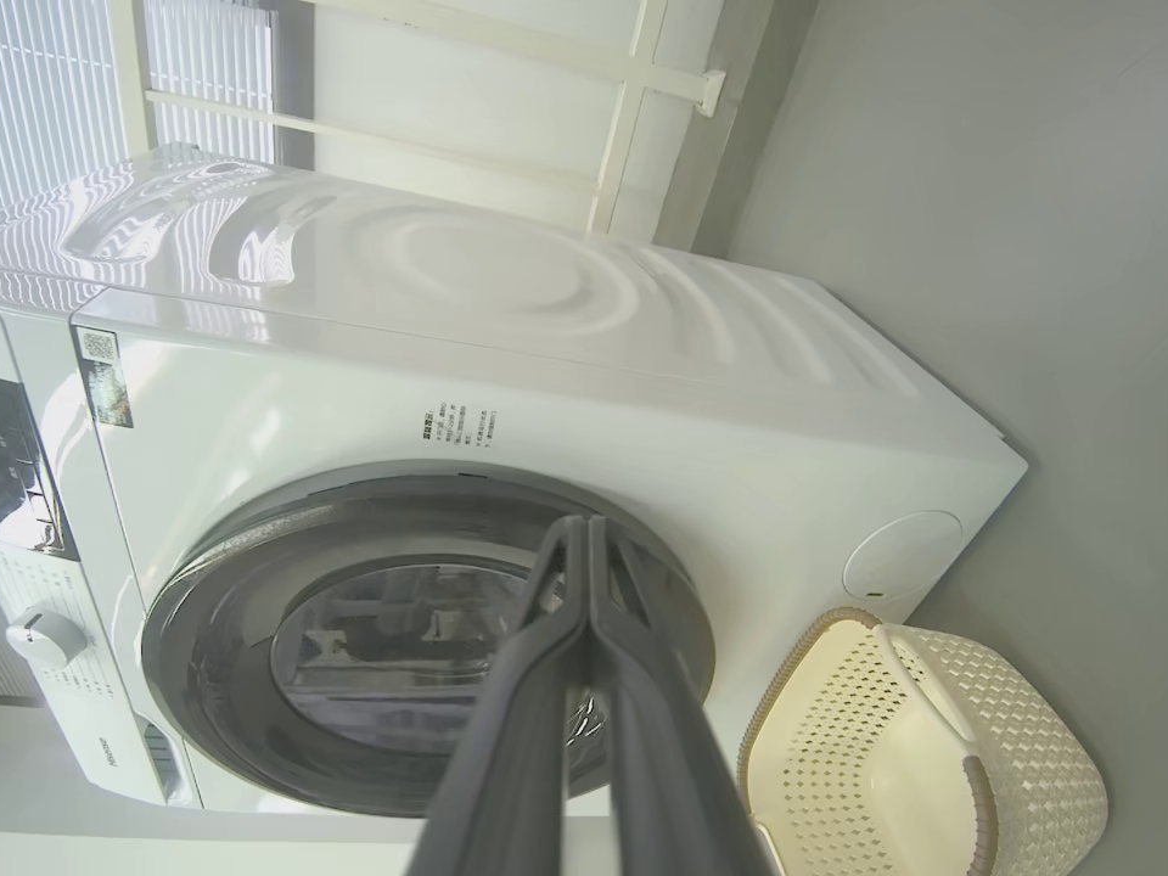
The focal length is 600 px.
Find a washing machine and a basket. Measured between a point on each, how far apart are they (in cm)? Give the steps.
Washing machine: at (281, 381), depth: about 37.7 cm
Basket: at (919, 774), depth: about 58.5 cm
Offset across the image: about 64.1 cm
Depth offset = 58.5 - 37.7 = 20.8 cm
Total distance = sqrt(offset across the image^2 + depth offset^2) = sqrt(64.1^2 + 20.8^2) = 67.4 cm
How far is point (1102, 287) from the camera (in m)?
0.46
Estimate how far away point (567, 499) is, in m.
0.42
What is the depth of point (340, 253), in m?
0.51
